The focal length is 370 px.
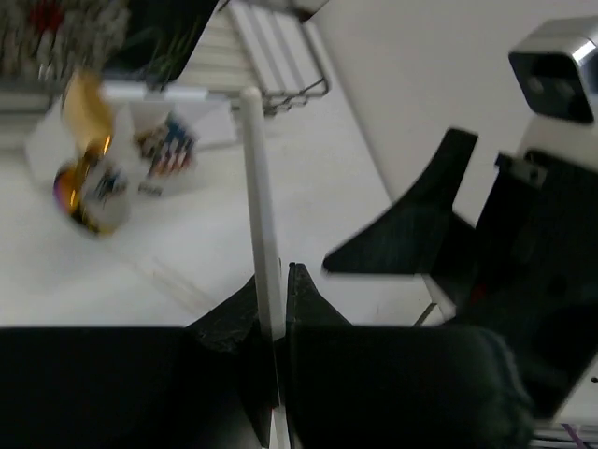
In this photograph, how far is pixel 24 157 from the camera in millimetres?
343

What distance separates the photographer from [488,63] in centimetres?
67.0

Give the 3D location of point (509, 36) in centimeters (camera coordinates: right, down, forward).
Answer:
(37.2, -33.7, 64.1)

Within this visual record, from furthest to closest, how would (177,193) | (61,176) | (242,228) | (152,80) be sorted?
(242,228) > (177,193) > (152,80) > (61,176)

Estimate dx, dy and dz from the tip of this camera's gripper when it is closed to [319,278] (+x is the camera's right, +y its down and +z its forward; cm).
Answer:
(3.8, 6.4, 44.1)

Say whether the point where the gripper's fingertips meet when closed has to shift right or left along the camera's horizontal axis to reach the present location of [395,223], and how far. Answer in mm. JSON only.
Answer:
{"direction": "right", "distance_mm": 64}

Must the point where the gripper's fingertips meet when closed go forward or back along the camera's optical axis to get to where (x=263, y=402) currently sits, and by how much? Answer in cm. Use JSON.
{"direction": "back", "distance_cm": 6.2}

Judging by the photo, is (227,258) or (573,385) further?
(227,258)

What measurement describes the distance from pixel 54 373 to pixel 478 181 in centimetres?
79.9

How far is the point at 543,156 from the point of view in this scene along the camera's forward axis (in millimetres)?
189

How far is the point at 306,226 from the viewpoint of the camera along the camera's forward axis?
605mm

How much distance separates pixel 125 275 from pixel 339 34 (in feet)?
2.370

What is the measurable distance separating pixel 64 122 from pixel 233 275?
1.008ft

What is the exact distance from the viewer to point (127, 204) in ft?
0.701

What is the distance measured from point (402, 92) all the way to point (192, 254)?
580mm

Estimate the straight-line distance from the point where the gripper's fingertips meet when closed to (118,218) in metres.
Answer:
0.107

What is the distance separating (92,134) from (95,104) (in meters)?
0.016

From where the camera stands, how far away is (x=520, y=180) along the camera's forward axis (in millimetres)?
200

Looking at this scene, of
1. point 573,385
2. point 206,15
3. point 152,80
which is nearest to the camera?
point 573,385

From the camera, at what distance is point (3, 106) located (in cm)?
28.4

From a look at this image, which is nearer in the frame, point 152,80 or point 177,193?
point 152,80

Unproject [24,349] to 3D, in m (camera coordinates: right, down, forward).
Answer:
(-0.025, 0.011, 0.033)

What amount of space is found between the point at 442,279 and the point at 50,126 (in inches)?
11.46

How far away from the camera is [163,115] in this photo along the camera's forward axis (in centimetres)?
31.4

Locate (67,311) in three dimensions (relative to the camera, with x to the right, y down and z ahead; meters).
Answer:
(-0.211, 0.077, 0.331)

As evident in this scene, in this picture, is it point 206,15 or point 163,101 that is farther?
point 206,15

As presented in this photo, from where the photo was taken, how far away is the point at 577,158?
0.551 feet
